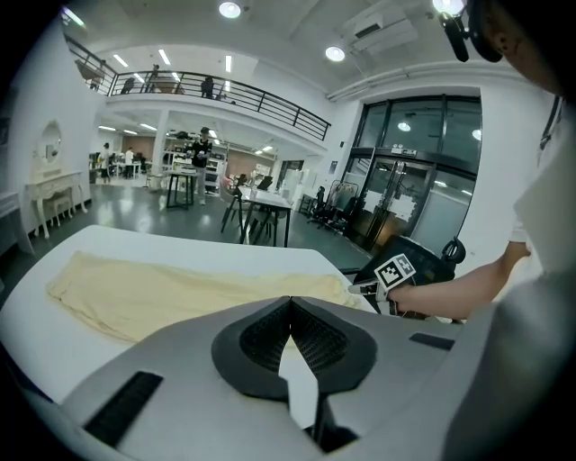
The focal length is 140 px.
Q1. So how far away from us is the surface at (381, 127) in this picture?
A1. 9.8 feet

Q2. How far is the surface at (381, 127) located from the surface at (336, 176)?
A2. 6.8 feet

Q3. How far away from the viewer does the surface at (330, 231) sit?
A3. 13.5 feet

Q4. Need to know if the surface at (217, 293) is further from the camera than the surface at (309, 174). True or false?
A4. false

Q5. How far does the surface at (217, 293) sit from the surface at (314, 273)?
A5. 1.2 feet

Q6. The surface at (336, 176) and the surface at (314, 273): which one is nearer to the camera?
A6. the surface at (314, 273)

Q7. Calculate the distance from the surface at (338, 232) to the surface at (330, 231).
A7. 1.0 feet

